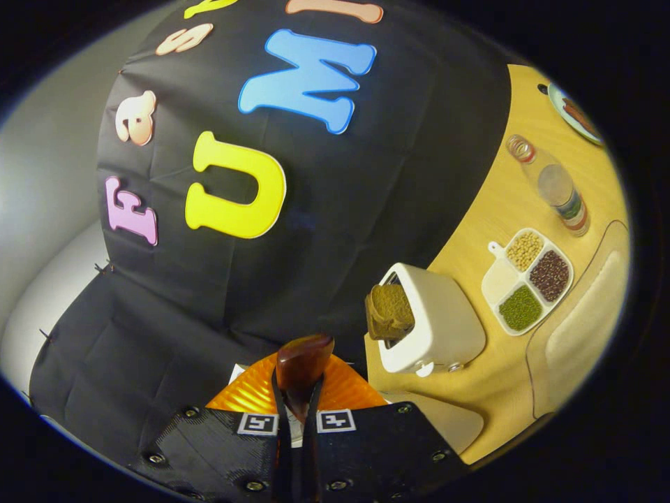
Estimate how far from the lens the spot at pixel (216, 300) is.
A. 12 inches
B. 26 inches
C. 6 inches
D. 56 inches
B
does the spot at pixel (134, 320) sit further than 10 inches away from the lens
A. No
B. Yes
B
how far away is the spot at pixel (410, 168) from the camera in this shot
A. 19 inches
B. 41 inches
C. 60 inches
D. 28 inches
A
What is the depth value of the spot at pixel (449, 209)?
A. 39 inches
B. 21 inches
B
farther from camera: the spot at pixel (423, 270) or the spot at pixel (126, 351)?
A. the spot at pixel (126, 351)
B. the spot at pixel (423, 270)
A
In this picture, how far from the camera is the spot at pixel (112, 328)?
A. 22 inches
B. 37 inches
A
Checking: how far is the spot at pixel (449, 209) from the spot at pixel (112, 328)?
A. 24 inches
B. 53 inches
C. 11 inches
D. 116 inches
B
Say how far the spot at pixel (134, 320) is from the spot at pixel (126, 351).
A. 2 inches
B. 8 inches
C. 5 inches
D. 3 inches
B
